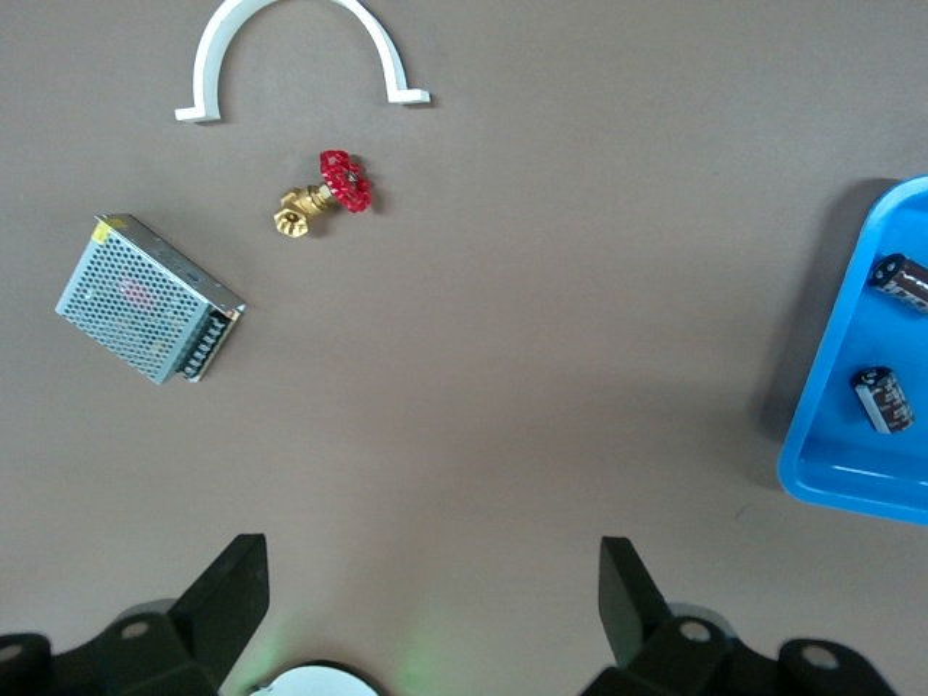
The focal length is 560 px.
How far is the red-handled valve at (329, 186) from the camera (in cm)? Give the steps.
Actual span ≈ 6.7 cm
Opposite edges: (282, 206), (361, 173)
Span in the image = √((361 - 282)² + (206 - 173)²) = 86 px
Distance from the camera = focal length × actual span / span in the image = 560 × 6.7 / 86 = 43.6 cm
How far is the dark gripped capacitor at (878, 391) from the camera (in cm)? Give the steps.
Actual span ≈ 5.4 cm
Opposite edges: (867, 369), (900, 432)
Span in the image = √((900 - 867)² + (432 - 369)²) = 71 px
Distance from the camera = focal length × actual span / span in the image = 560 × 5.4 / 71 = 42.6 cm
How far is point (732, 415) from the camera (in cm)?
48.3
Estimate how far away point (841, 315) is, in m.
0.417
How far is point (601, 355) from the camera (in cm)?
48.1
